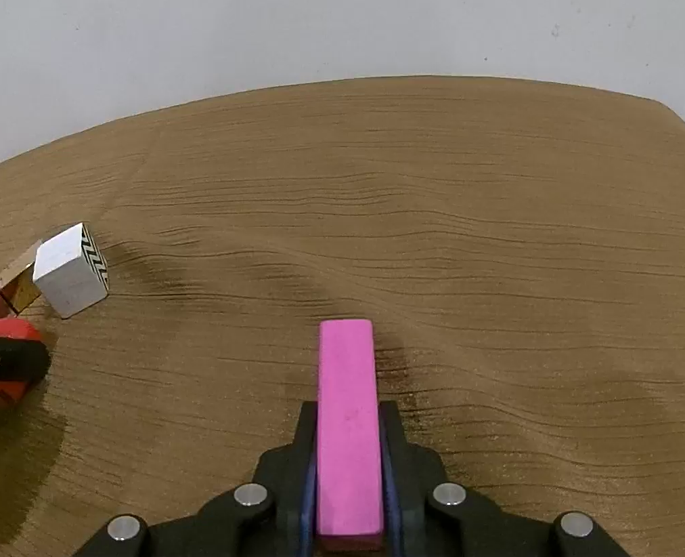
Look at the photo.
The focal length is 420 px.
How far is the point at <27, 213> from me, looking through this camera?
27.4 cm
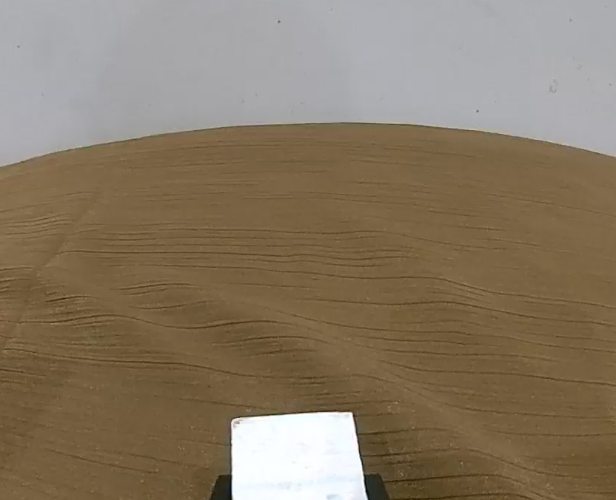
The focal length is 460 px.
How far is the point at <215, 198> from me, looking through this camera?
26.9 cm
